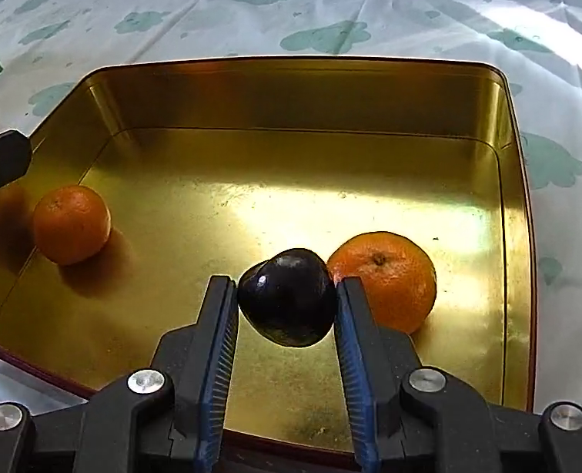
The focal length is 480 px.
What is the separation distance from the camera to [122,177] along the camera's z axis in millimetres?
264

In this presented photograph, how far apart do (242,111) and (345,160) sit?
6.7cm

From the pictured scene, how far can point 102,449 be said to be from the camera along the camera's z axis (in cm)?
6.4

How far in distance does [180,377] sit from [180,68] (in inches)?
8.06

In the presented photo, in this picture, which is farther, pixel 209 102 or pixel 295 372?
pixel 209 102

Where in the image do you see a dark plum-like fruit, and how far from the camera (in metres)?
(288, 298), 0.112 metres

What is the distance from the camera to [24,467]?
6.3 cm

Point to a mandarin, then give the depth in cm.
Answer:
(388,279), 15.9 cm

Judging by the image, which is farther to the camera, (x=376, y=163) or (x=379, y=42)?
(x=379, y=42)

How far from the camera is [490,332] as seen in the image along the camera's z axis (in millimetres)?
170

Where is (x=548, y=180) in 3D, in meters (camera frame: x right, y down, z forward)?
(0.128, -0.024, 0.210)

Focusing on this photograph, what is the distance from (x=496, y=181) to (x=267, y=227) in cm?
11.4

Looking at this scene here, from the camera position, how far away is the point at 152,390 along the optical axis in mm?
79

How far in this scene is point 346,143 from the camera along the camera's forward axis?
249 mm

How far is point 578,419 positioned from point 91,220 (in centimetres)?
21.0

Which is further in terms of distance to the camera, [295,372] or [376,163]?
[376,163]

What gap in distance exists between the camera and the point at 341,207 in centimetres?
22.3

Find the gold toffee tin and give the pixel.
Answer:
(507, 186)

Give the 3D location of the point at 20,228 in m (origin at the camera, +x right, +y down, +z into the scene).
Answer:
(-0.144, 0.000, 0.224)

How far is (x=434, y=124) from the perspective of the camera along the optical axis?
23.2 cm
